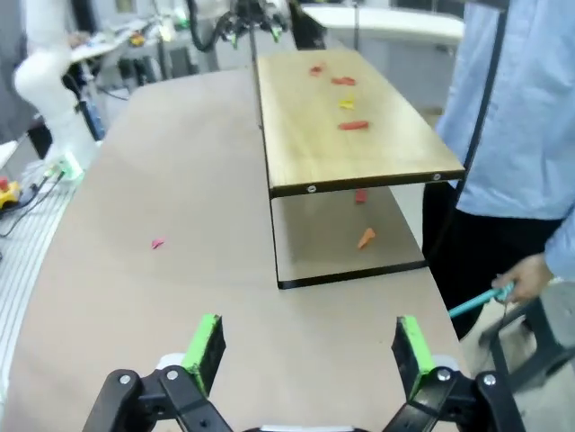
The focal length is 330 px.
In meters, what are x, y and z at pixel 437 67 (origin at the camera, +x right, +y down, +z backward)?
(1.158, -1.184, -2.101)

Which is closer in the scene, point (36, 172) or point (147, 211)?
point (147, 211)

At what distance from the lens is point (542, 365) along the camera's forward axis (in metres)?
0.770

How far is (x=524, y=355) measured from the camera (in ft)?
3.367

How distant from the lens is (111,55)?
1816mm

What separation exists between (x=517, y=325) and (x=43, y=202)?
1.861 metres

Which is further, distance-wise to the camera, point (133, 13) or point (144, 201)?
point (133, 13)

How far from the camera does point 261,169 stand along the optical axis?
0.572 metres

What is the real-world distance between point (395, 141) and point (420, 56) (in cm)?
230.8

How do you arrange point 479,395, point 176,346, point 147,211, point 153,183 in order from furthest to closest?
point 153,183 → point 147,211 → point 176,346 → point 479,395

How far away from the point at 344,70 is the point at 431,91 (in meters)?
2.212

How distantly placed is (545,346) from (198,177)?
1.159 meters

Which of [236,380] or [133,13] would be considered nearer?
[236,380]

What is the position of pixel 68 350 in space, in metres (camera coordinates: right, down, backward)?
(-0.286, 0.168, -0.336)

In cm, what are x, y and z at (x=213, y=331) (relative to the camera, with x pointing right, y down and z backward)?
(-2.9, 4.3, -12.2)

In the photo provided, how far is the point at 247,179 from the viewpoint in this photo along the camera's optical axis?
1.820 ft

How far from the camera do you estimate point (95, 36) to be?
7.591 ft

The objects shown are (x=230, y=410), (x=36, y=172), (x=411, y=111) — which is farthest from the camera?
(x=36, y=172)

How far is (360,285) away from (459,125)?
1.083 feet

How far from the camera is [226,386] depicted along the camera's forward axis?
31.5 centimetres

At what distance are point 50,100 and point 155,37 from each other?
1636 millimetres

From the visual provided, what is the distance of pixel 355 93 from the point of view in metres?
0.420

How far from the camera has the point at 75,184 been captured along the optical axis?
80.7 centimetres
